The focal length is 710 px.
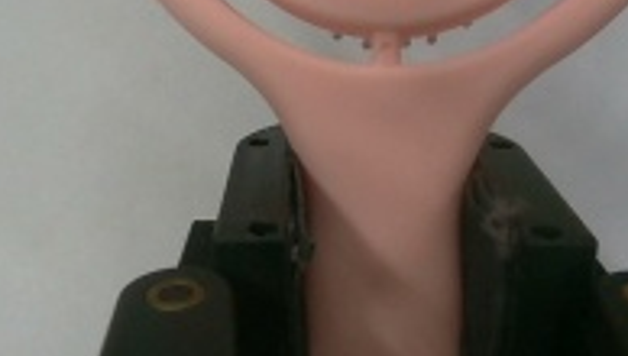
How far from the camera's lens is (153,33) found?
0.627ft

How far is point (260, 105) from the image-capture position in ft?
0.604

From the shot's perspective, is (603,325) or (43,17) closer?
(603,325)

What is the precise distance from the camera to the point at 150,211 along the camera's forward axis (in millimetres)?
175

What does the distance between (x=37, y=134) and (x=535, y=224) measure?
14.9 centimetres

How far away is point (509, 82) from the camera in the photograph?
71 millimetres

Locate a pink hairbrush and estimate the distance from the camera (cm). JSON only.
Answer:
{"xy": [396, 4], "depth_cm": 6.8}

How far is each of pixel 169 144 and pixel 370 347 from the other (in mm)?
117

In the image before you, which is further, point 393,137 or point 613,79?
point 613,79

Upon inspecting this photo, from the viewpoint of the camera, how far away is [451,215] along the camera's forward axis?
7.5 centimetres

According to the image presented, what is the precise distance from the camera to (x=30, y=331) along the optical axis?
0.166 meters

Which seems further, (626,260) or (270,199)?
(626,260)

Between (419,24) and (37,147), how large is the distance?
139mm

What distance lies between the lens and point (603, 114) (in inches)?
7.16

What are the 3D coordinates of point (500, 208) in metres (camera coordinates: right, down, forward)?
(0.019, 0.003, 0.071)

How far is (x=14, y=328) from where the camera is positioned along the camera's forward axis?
16.6 cm

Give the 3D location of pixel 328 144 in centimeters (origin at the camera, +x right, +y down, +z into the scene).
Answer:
(0.1, -0.4, 7.3)
